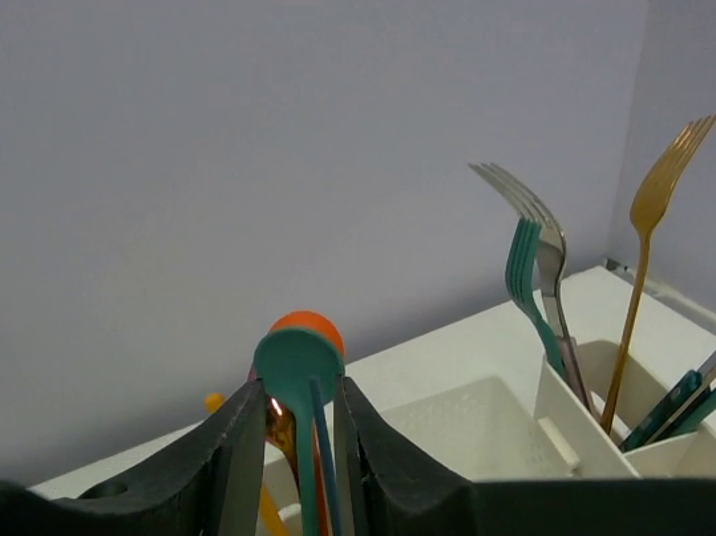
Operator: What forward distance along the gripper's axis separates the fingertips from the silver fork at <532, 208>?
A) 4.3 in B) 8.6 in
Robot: A) 4.3 in
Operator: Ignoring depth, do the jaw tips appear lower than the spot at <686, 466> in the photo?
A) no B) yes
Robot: A) no
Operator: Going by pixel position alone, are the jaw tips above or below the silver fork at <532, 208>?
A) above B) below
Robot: B) below
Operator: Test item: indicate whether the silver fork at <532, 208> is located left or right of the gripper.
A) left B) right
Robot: B) right
